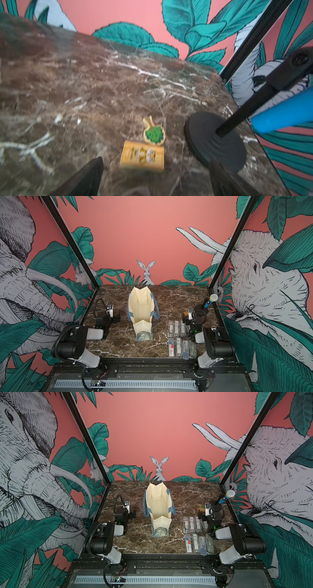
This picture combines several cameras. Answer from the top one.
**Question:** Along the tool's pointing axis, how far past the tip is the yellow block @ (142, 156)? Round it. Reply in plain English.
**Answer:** The gripper's remaining advance to be level with the yellow block @ (142, 156) is 4 cm.

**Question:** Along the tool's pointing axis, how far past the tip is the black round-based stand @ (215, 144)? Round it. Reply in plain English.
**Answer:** The gripper's remaining advance to be level with the black round-based stand @ (215, 144) is 8 cm.

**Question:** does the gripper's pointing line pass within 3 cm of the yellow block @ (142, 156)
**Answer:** no

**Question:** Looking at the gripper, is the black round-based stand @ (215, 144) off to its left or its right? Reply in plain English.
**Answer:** To center on the black round-based stand @ (215, 144), the arm must translate right.

